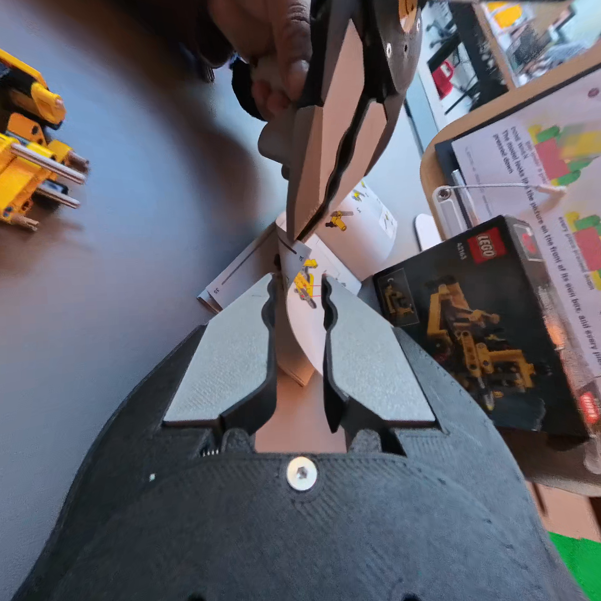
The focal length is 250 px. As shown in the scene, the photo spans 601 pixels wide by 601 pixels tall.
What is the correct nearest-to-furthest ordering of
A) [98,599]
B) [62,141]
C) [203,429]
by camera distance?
[98,599]
[203,429]
[62,141]

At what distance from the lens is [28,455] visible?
0.11 m

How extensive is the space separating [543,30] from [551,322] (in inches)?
82.55

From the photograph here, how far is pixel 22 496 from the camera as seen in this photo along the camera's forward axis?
0.11 meters

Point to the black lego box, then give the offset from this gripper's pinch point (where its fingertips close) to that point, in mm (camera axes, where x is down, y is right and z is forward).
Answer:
(481, 331), offset (37, 133, 32)

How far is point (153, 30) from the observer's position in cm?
20.1

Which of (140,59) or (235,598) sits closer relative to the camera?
(235,598)

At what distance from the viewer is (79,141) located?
153mm

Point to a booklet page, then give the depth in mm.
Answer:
[294,261], 149 mm

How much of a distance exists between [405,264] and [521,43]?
2122mm

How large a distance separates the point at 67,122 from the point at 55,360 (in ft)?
0.46

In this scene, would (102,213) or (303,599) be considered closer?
(303,599)

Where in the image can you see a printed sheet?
(553, 162)

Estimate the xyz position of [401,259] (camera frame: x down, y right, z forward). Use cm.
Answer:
(-5.1, 12.4, 31.0)

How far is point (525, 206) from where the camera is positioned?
23.3cm

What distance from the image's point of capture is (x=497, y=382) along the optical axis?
17.7cm

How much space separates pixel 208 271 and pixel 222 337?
0.10 m

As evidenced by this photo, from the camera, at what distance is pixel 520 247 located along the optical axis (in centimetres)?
16.8

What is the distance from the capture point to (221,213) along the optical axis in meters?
0.19

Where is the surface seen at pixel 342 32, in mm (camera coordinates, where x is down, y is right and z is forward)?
(-122, 19, 115)
